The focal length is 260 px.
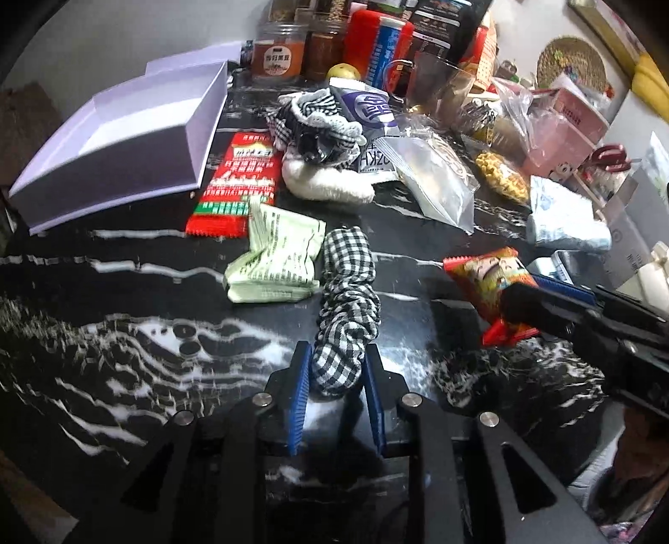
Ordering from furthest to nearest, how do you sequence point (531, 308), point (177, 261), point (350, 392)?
point (177, 261) → point (350, 392) → point (531, 308)

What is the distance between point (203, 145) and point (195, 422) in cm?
21.6

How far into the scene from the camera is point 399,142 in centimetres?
18.1

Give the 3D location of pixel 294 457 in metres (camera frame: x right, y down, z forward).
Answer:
(-0.019, 0.087, 0.098)

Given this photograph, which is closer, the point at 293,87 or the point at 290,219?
the point at 290,219

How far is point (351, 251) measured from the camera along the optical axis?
5.66 inches

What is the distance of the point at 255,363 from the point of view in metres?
0.12

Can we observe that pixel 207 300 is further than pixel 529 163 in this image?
No

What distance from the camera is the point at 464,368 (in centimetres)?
13.7

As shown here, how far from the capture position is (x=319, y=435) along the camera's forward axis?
0.350ft

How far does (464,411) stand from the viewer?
12.2 cm

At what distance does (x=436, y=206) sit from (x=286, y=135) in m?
0.12

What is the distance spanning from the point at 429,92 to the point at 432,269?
25.2 centimetres

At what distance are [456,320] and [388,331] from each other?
5.1cm

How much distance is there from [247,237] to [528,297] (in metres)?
0.16

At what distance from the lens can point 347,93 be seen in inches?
7.92

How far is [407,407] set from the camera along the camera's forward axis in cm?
7.1

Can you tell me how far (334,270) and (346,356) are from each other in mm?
50

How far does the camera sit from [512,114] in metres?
0.21

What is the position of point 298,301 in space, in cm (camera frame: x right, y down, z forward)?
(-2.0, 1.6, 14.3)

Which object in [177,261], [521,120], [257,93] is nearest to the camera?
[177,261]

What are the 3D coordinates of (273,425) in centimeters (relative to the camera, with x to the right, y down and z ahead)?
(-1.8, 4.6, 6.7)

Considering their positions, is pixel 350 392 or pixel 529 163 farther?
pixel 529 163
